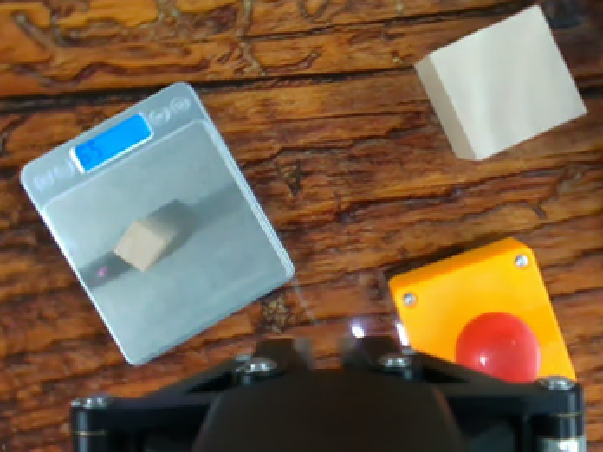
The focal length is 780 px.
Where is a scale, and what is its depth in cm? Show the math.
Location: (146, 172)
Edges: (100, 124), (214, 322)
Apparent size = √((214 - 100)² + (322 - 124)²) = 228 px
Real size ≈ 12.3 cm
Depth = focal length · real size / apparent size = 780 · 12.3 / 228 = 42.1 cm
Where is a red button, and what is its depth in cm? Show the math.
Location: (496, 340)
Edges: (462, 331), (540, 359)
Apparent size = √((540 - 462)² + (359 - 331)²) = 83 px
Real size ≈ 3.7 cm
Depth = focal length · real size / apparent size = 780 · 3.7 / 83 = 34.8 cm
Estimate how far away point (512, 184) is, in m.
0.436
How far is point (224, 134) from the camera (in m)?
0.433
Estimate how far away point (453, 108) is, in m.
0.377
